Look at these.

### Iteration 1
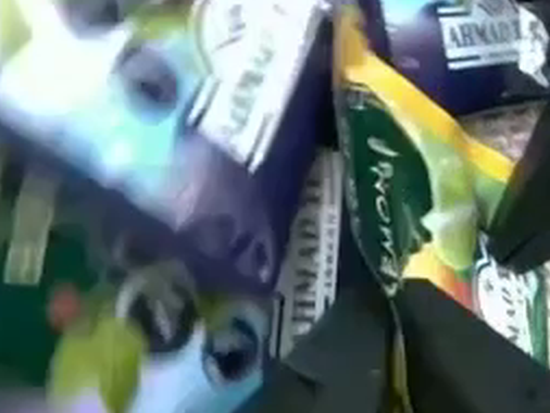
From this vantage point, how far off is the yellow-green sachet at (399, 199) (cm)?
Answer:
11.5 centimeters

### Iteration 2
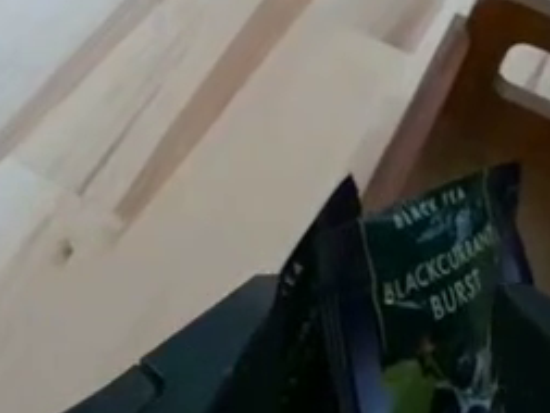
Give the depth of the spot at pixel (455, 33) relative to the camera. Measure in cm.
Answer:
18.9 centimeters
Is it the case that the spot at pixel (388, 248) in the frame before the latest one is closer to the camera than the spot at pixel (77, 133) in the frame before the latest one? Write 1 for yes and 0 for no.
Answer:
0
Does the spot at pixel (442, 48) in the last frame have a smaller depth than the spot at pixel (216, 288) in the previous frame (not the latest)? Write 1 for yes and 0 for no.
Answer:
0
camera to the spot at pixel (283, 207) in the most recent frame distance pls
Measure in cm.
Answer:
21.4 centimeters
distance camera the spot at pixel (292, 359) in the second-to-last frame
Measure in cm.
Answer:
7.6 centimeters
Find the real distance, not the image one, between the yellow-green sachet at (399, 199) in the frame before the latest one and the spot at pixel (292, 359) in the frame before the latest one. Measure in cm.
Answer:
4.6 centimeters
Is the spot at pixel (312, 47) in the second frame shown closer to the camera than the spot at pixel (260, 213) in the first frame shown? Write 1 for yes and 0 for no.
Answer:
0
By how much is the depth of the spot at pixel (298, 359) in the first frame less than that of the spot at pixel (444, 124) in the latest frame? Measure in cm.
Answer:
14.1 centimeters
